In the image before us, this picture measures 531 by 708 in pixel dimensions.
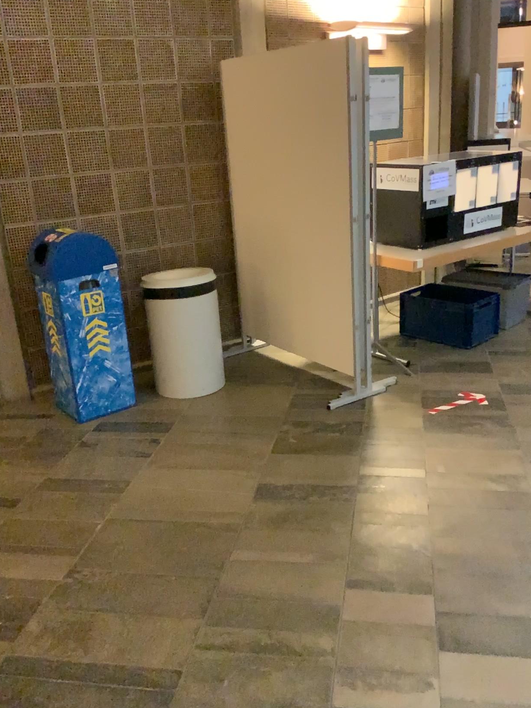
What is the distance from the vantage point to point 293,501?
299 centimetres

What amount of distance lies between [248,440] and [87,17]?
2606 mm

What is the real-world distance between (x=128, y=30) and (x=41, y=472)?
8.66ft

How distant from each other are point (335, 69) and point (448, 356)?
199 cm

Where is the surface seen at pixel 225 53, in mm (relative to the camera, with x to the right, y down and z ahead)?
(-259, -1967, 4483)

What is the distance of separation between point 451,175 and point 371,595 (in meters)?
2.94

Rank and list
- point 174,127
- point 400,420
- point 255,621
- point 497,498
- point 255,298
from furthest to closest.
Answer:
point 255,298 > point 174,127 > point 400,420 > point 497,498 > point 255,621

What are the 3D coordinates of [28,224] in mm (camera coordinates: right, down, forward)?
(-1398, -768, 4078)

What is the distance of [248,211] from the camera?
450 cm

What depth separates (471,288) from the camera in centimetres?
493

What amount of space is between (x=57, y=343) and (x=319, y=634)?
244cm

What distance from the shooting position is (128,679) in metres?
2.08

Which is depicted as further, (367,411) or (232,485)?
(367,411)

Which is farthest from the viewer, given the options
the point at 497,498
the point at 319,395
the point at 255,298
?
the point at 255,298

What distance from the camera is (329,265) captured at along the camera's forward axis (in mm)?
3910

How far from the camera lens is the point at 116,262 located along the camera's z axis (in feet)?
14.2

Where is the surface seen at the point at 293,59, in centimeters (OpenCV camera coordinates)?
(15, -161, 373)

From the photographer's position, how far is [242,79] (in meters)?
4.20

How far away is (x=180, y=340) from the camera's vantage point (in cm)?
407

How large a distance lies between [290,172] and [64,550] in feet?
7.95

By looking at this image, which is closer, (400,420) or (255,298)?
(400,420)

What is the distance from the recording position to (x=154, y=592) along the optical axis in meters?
2.46
